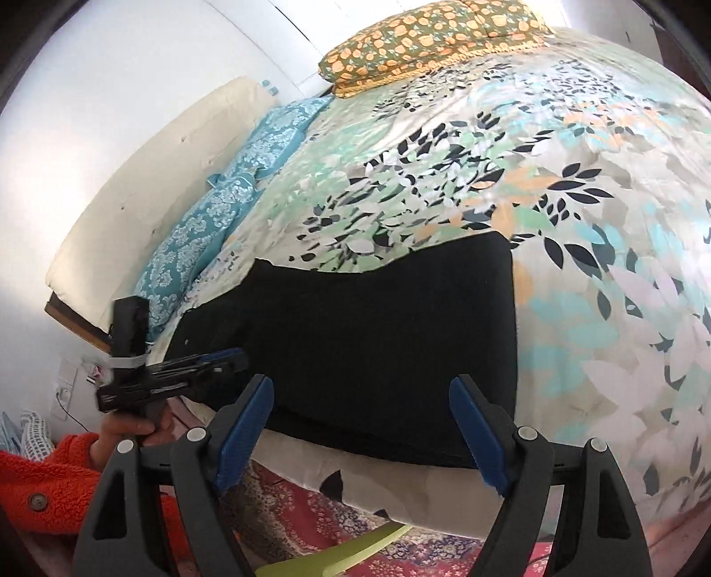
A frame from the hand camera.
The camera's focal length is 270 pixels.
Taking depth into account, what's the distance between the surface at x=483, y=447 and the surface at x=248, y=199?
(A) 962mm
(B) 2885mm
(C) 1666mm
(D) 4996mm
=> (A)
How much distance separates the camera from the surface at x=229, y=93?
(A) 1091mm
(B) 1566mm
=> (A)
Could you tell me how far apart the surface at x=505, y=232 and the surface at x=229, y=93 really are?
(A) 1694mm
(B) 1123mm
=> (A)
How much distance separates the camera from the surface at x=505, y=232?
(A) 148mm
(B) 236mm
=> (B)
